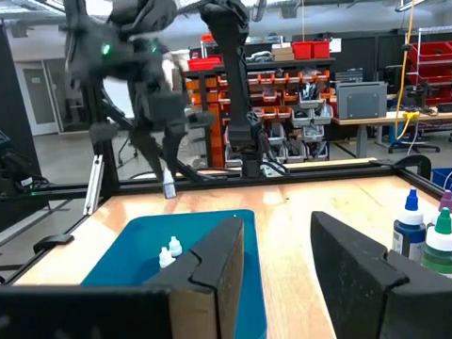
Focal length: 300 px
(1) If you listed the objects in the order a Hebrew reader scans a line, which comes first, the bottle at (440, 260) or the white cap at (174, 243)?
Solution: the bottle
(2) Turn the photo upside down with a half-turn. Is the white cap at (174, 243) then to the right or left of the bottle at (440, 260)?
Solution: right
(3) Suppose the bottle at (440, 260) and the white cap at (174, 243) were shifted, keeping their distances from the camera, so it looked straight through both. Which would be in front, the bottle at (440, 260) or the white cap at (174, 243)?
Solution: the bottle
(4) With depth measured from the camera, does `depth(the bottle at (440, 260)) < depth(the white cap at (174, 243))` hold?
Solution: yes
